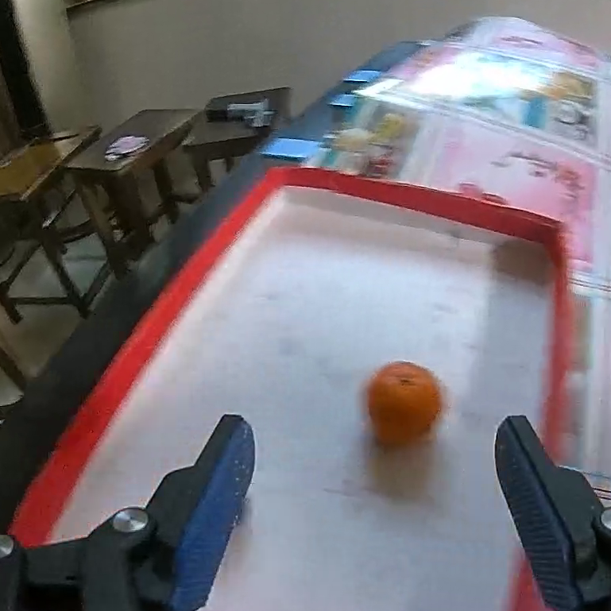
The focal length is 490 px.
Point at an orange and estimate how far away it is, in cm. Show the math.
Position in the image: (404, 396)
Edges: (393, 362), (415, 440)
Size in pixels = √((415 - 393)² + (440 - 362)²) = 81 px
Physical size ≈ 3.5 cm
Depth = focal length × physical size / size in pixels = 490 × 3.5 / 81 = 21.2 cm
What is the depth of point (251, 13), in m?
1.31
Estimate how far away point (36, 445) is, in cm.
21.7
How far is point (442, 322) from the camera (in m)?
0.27
